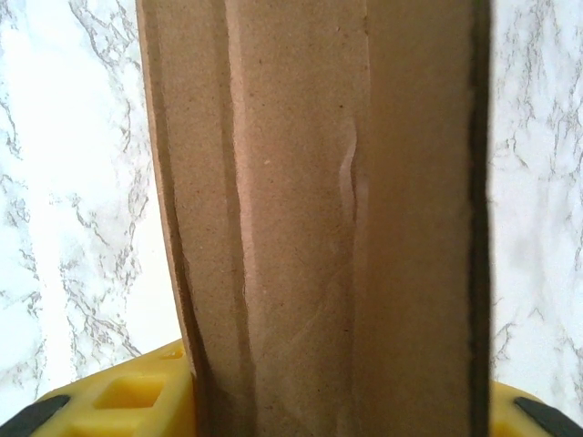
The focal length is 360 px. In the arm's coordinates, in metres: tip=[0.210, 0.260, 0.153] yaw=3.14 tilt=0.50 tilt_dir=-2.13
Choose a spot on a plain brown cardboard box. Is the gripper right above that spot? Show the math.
Plain brown cardboard box: pixel (326, 246)
Spot straight below the gripper: (293, 359)
Offset right in the picture ≈ -0.002 m
Offset up in the picture ≈ 0.032 m
Picture right, in the arm's axes = (cos(yaw), sin(yaw)) = (cos(3.14), sin(3.14)) = (-1.000, 0.002)
Picture up, in the arm's axes = (-sin(yaw), cos(yaw)) = (-0.002, -1.000)
Move = offset right * picture right + offset up * picture up = -0.002 * (-1.000, 0.002) + 0.032 * (-0.002, -1.000) = (0.002, -0.032) m
New position = tip + move = (0.210, 0.260) + (0.002, -0.032) = (0.212, 0.228) m
Length of the move = sqrt(0.002^2 + (-0.032)^2) = 0.032 m
Lined up (within 0.02 m)? 0.032 >= 0.02, so no
